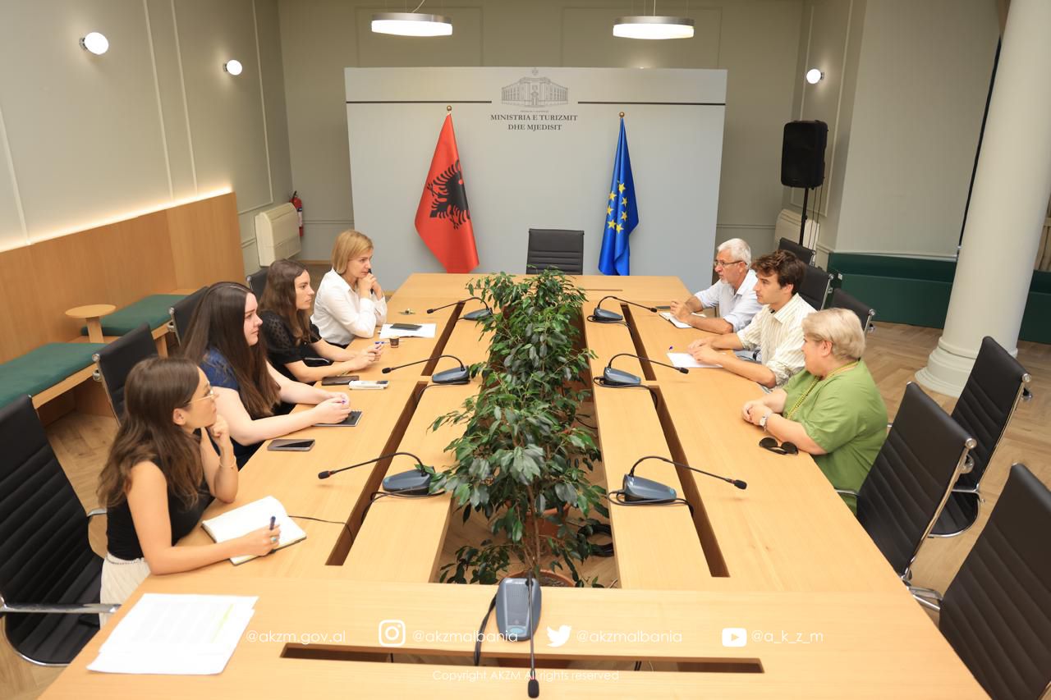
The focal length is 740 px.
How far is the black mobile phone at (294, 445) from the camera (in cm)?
259.8
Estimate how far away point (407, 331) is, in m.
3.96
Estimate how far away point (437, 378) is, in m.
3.18
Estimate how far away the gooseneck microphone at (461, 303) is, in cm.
420.7
